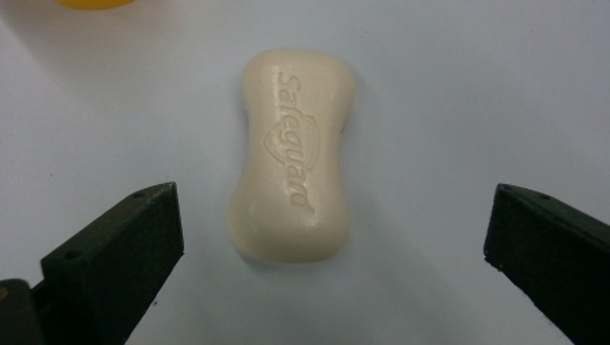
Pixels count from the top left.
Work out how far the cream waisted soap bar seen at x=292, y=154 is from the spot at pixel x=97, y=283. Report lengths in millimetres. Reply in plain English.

The distance separating the cream waisted soap bar seen at x=292, y=154 and the spot at pixel x=97, y=283 is roughly 79 millimeters.

